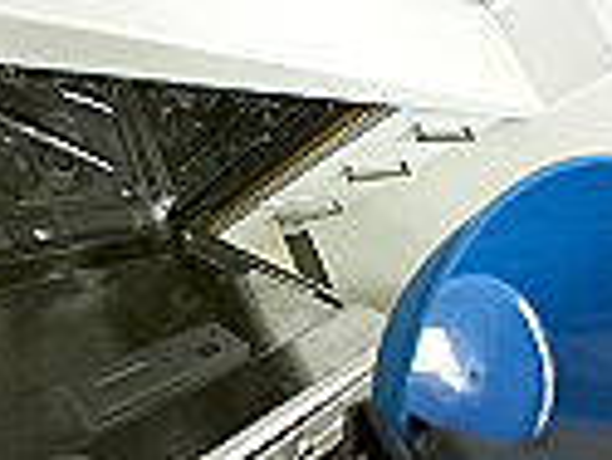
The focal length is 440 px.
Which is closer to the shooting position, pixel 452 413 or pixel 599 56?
pixel 452 413

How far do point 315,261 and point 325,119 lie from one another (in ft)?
2.632

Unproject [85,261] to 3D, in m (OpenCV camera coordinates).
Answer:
(-0.402, 0.058, 0.807)

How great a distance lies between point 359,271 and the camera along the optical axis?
138.1cm

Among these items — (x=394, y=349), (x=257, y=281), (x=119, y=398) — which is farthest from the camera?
(x=257, y=281)

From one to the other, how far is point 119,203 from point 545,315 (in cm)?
95.3

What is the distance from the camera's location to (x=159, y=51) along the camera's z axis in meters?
0.281

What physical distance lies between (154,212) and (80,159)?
192mm

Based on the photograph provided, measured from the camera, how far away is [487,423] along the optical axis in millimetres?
194

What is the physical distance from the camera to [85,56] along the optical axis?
0.848ft

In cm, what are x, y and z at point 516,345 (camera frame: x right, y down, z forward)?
(9.9, 5.4, 20.9)

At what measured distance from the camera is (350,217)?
1.364m

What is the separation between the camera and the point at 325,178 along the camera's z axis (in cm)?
90.6

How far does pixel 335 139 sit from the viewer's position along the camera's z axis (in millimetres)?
742

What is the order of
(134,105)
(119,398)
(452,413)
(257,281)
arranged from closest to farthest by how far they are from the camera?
(452,413)
(119,398)
(257,281)
(134,105)

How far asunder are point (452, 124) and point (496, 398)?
771 millimetres

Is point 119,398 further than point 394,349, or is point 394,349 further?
point 119,398

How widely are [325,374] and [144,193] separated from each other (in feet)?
2.312

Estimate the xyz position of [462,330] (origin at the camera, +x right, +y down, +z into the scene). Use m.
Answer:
(0.072, 0.046, 0.203)

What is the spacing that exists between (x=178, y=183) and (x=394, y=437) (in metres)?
0.963

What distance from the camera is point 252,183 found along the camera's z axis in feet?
2.866

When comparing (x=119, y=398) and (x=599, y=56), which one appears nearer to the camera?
(x=119, y=398)

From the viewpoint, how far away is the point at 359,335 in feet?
1.964
